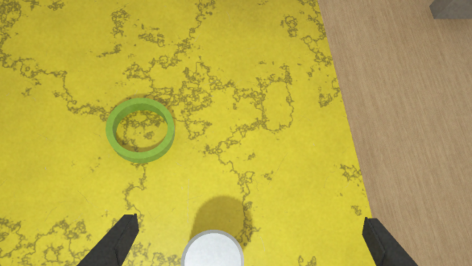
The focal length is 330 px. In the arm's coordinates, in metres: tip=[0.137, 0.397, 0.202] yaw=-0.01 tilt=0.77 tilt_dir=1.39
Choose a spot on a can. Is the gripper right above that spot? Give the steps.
Can: at (212, 261)
Spot straight below the gripper: (213, 247)
Error right in the picture: about -0.001 m
Error up in the picture: about -0.014 m
Picture right, in the arm's axes = (cos(yaw), sin(yaw)) = (cos(-0.01), sin(-0.01)) = (1.000, -0.010)
Picture up, in the arm's axes = (-sin(yaw), cos(yaw)) = (0.010, 1.000)
Move = error right * picture right + error up * picture up = -0.001 * (1.000, -0.010) + (-0.014) * (0.010, 1.000) = (-0.001, -0.014) m
Target = tip + move = (0.137, 0.397) + (-0.001, -0.014) = (0.136, 0.383) m
Length of the move = sqrt((-0.001)^2 + (-0.014)^2) = 0.014 m
Lined up (within 0.02 m)? 0.014 < 0.02, so yes
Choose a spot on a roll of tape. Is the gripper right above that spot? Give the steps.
Roll of tape: at (135, 107)
Spot straight below the gripper: (213, 247)
Error right in the picture: about -0.121 m
Error up in the picture: about 0.202 m
Picture right, in the arm's axes = (cos(yaw), sin(yaw)) = (cos(-0.01), sin(-0.01)) = (1.000, -0.010)
Picture up, in the arm's axes = (-sin(yaw), cos(yaw)) = (0.010, 1.000)
Move = error right * picture right + error up * picture up = -0.121 * (1.000, -0.010) + 0.202 * (0.010, 1.000) = (-0.119, 0.203) m
Target = tip + move = (0.137, 0.397) + (-0.119, 0.203) = (0.018, 0.600) m
Length of the move = sqrt((-0.119)^2 + 0.203^2) = 0.235 m
Lined up (within 0.02 m)? 0.235 >= 0.02, so no
